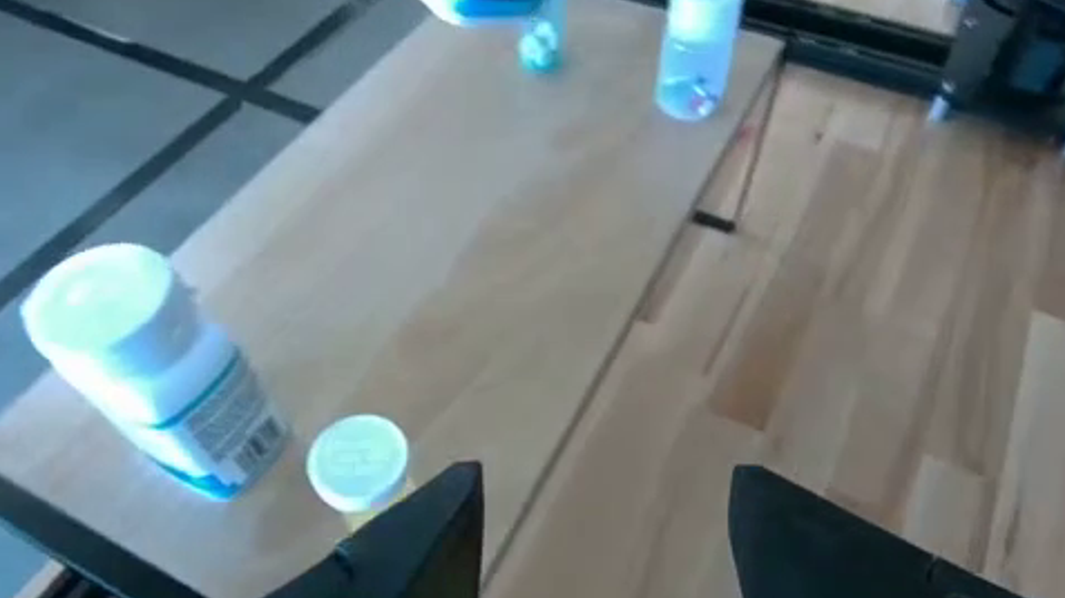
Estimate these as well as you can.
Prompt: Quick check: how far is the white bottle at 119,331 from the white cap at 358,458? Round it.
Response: Around 7 cm.

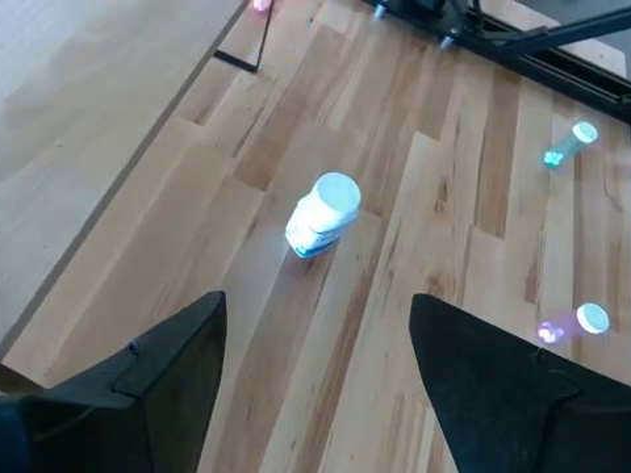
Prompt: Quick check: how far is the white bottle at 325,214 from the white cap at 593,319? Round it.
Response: Around 26 cm.

